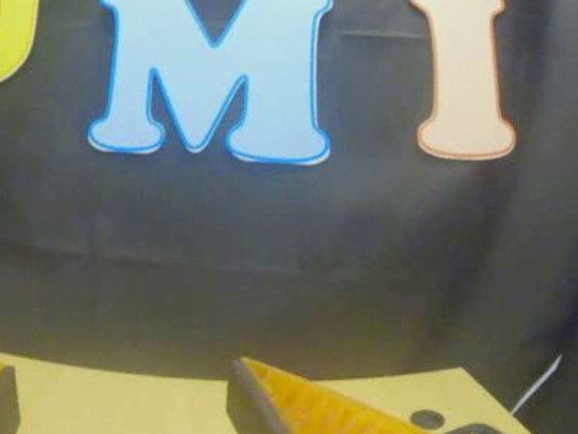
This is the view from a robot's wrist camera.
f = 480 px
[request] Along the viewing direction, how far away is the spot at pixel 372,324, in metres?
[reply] Around 0.713 m
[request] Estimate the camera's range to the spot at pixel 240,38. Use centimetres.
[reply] Around 62.7 cm
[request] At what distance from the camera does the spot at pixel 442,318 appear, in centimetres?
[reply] Around 73.1 cm
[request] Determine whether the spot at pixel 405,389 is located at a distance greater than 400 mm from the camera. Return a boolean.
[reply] True
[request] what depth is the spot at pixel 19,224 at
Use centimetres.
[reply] Around 61.6 cm
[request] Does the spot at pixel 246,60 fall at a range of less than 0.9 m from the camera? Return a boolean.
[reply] True
